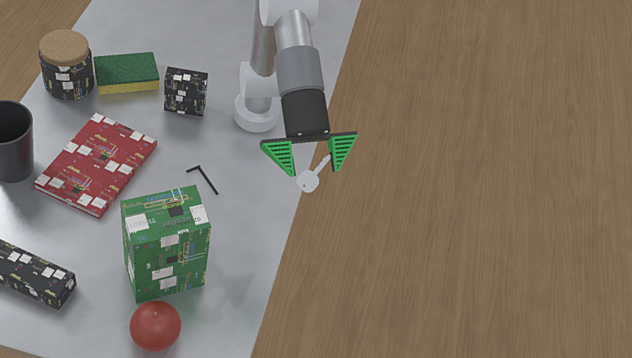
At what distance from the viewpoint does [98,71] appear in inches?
47.29

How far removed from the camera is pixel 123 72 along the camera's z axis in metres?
1.211

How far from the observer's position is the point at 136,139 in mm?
1150

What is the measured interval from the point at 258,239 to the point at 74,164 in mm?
317

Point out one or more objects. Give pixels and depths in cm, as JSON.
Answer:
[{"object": "sponge", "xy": [126, 72], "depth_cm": 121.2}, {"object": "hex key", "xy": [204, 176], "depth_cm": 114.2}]

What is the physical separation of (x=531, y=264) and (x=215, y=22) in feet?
4.427

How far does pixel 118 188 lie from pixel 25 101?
0.248 metres

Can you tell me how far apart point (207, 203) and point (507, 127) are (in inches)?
67.07

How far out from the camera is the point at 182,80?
1.153 m

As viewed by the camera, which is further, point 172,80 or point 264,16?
point 172,80

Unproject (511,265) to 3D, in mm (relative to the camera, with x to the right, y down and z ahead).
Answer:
(622, 274, 2185)

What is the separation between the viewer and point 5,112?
1.040 m

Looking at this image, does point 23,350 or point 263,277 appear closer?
point 23,350

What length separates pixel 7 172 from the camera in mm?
1044

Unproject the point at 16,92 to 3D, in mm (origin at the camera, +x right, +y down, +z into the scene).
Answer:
(-968, -278, 2223)

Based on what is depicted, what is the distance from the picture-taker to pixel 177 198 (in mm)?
914

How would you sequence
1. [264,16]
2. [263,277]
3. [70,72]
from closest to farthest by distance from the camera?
1. [264,16]
2. [263,277]
3. [70,72]

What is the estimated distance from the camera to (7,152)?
3.277ft
